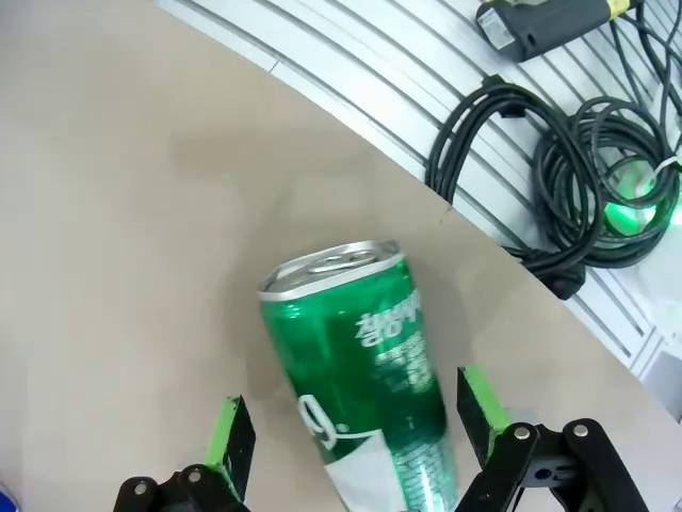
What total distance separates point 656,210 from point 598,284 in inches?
3.75

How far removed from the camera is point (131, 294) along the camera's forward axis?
0.126m

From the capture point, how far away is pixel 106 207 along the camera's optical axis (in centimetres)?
11.9

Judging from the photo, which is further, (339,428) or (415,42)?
(415,42)

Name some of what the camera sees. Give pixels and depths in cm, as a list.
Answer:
- green can (362, 362): 9.5 cm

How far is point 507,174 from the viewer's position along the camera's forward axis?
0.278 meters

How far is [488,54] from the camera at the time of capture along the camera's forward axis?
0.842 feet

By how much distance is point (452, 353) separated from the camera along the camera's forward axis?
0.497 ft

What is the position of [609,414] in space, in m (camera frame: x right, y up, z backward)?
(0.168, -0.091, -0.181)

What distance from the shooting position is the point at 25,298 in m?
0.117

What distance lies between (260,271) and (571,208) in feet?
0.871

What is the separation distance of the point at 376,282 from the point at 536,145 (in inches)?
10.28

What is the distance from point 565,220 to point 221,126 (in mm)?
264

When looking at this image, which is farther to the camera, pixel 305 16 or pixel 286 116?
pixel 305 16

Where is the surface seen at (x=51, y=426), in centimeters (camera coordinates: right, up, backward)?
(-12.5, -7.1, -12.8)

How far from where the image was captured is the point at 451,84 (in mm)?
258

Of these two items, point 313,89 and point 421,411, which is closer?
point 421,411

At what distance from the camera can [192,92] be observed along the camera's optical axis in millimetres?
118
